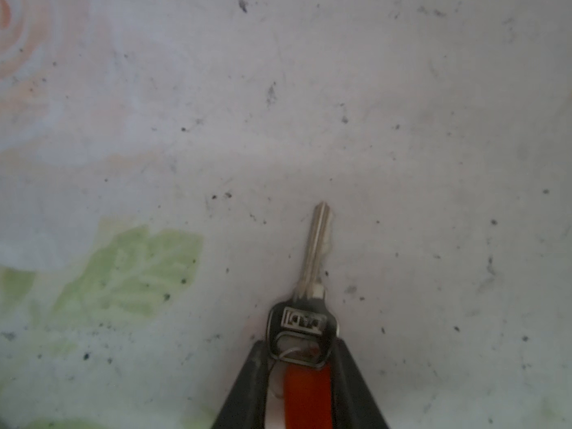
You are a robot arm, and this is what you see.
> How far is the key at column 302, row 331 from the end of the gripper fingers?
0.8cm.
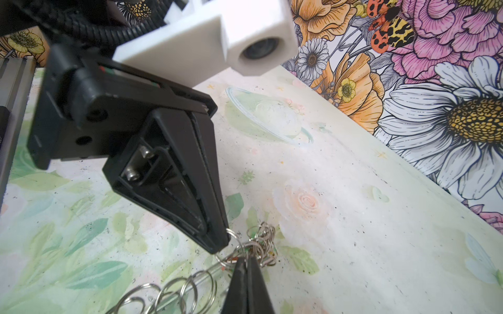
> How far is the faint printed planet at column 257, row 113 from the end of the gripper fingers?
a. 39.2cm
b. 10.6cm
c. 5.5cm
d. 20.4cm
a.
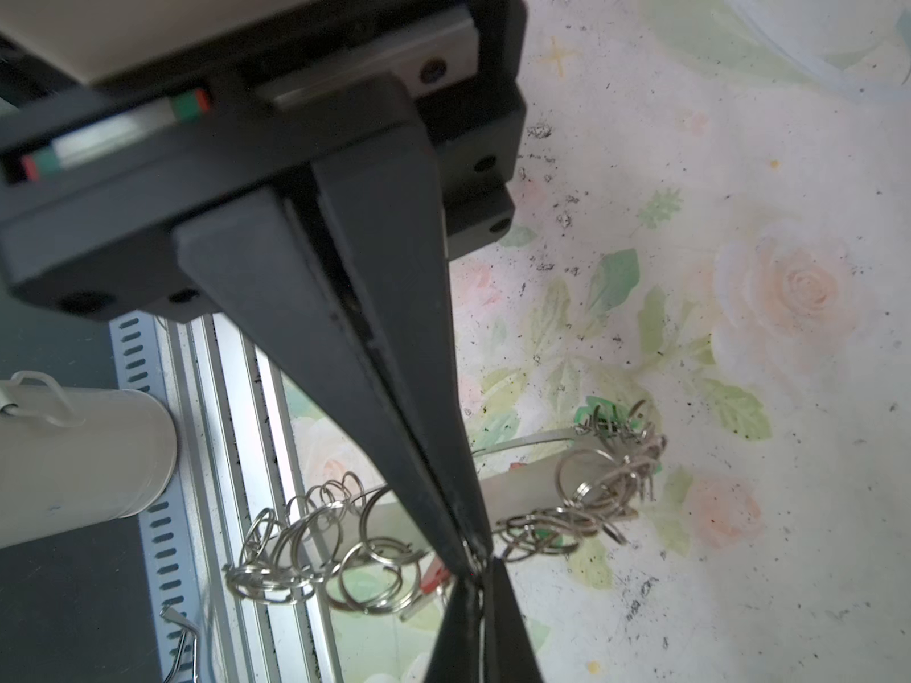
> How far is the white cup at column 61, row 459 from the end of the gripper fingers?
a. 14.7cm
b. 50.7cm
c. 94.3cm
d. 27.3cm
d.
